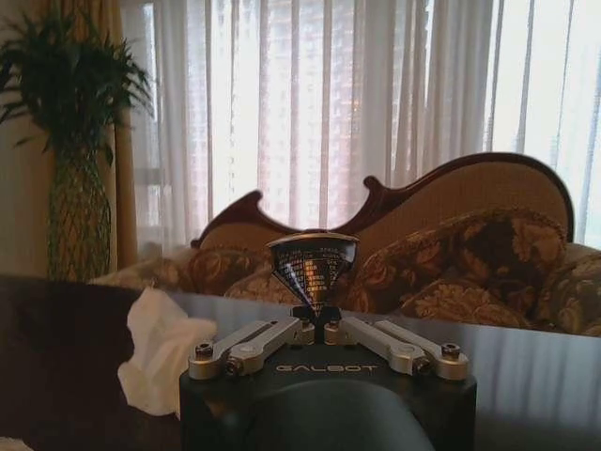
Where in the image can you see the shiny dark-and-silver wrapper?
(312, 266)

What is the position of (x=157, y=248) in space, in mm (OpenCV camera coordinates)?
(-1007, 147, 2643)

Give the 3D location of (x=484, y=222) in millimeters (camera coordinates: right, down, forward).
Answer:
(661, -21, 1290)

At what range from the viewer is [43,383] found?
28.8cm

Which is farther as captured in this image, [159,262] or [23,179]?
[23,179]

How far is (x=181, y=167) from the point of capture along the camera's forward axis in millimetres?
2504

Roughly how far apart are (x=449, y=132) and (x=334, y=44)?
0.840 meters

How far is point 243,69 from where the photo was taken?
90.53 inches

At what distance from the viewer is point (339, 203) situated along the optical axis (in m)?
2.265

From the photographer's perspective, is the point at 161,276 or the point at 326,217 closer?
the point at 161,276

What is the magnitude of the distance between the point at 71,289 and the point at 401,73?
2.067 m

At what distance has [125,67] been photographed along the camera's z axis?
1.806 meters

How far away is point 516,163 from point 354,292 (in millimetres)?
829

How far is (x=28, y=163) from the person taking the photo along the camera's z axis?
2.424m

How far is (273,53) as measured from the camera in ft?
7.348

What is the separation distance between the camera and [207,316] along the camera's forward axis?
1.403ft

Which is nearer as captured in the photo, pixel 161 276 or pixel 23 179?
pixel 161 276

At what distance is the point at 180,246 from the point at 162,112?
92.7cm

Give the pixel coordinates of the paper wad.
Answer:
(161, 350)
